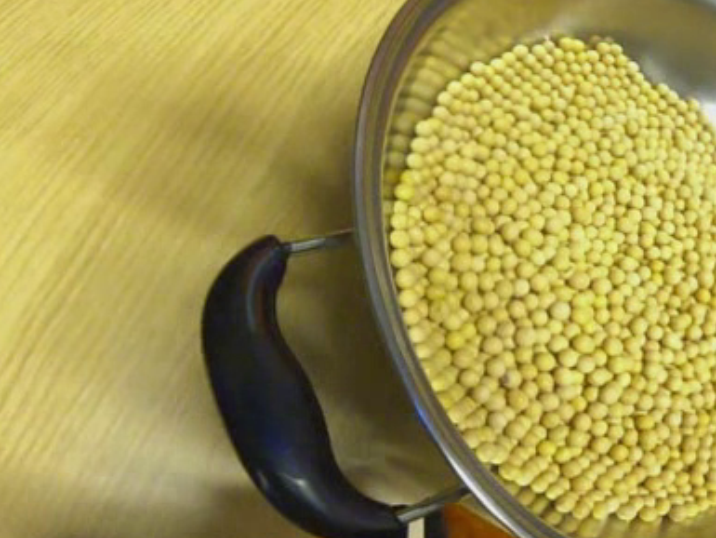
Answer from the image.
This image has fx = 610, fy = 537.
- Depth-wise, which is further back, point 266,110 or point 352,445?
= point 266,110
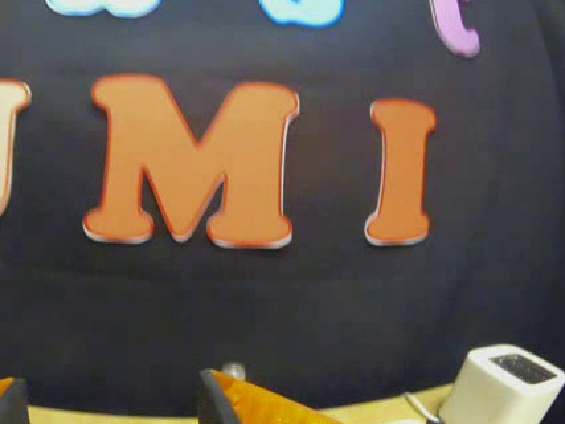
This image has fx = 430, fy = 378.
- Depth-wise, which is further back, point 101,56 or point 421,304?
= point 421,304
